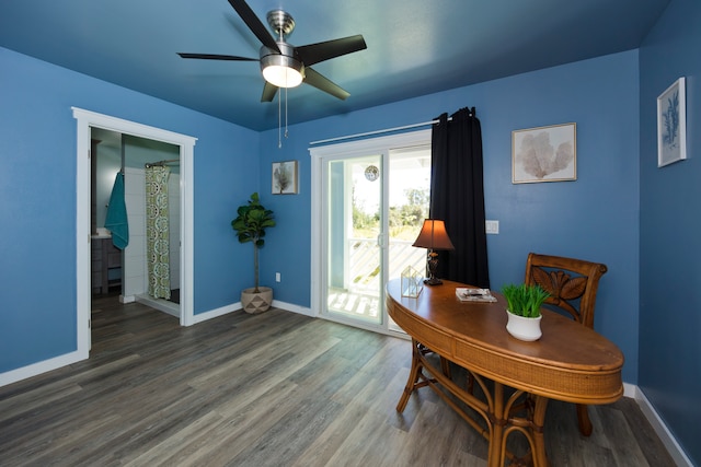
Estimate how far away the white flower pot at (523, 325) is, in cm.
115.1
